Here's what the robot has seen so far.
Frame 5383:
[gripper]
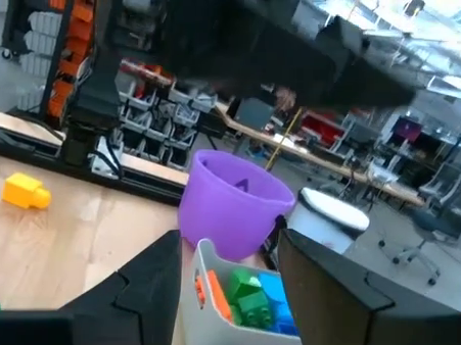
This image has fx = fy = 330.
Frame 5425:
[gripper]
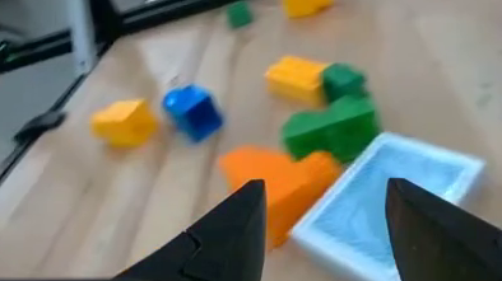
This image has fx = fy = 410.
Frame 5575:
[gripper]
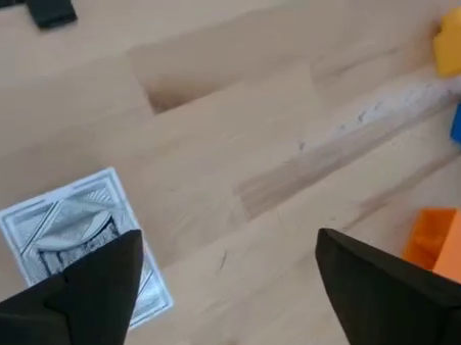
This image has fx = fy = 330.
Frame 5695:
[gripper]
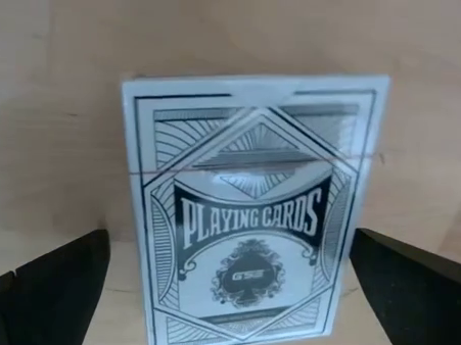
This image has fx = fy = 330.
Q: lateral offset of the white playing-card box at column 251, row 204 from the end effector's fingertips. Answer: 0.005 meters to the right
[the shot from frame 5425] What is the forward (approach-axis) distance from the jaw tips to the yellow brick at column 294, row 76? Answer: about 0.240 meters
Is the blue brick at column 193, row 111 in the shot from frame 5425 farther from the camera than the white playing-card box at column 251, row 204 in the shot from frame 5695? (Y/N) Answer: Y
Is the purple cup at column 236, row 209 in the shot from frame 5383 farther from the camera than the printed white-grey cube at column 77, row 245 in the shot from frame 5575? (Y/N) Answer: Y
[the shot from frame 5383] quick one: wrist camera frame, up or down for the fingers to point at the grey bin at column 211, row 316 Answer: down
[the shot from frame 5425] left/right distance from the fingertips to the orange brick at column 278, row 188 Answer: 0.014 meters to the left
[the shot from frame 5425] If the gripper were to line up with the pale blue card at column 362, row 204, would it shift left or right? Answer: right
